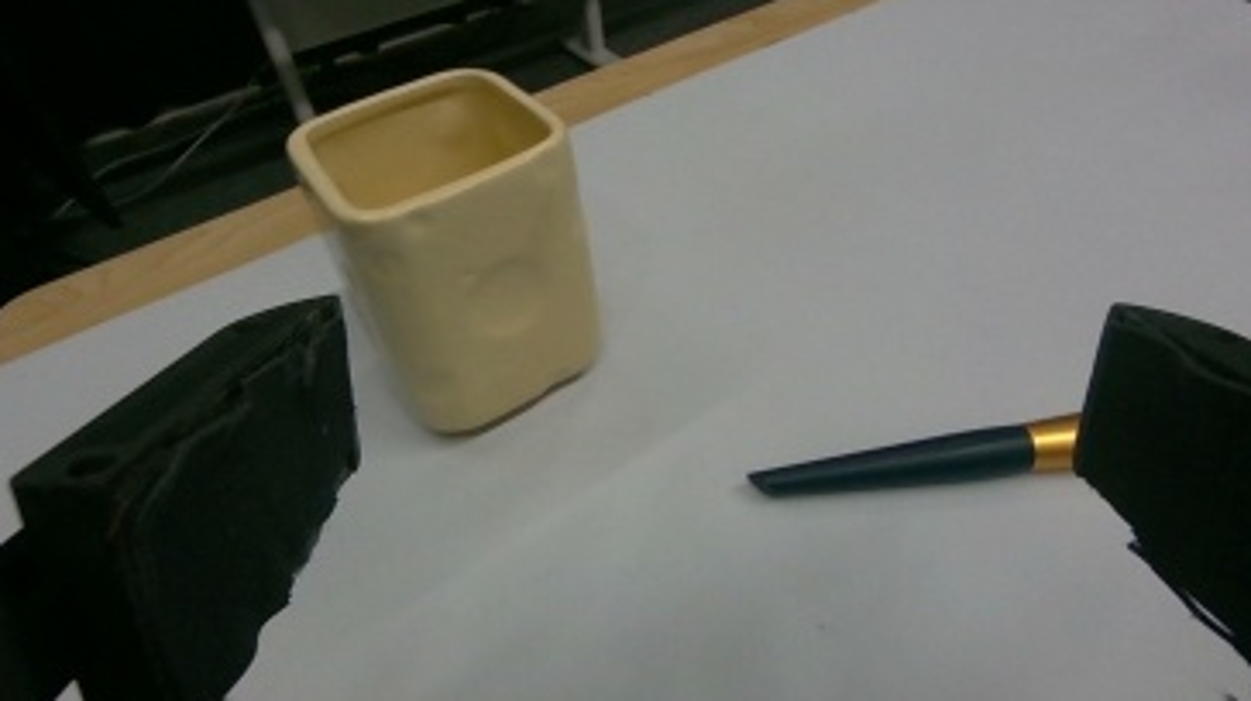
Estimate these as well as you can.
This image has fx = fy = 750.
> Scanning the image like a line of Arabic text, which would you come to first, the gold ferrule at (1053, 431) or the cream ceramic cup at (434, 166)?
The gold ferrule
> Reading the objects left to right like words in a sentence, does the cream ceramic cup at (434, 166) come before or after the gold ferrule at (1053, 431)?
Before
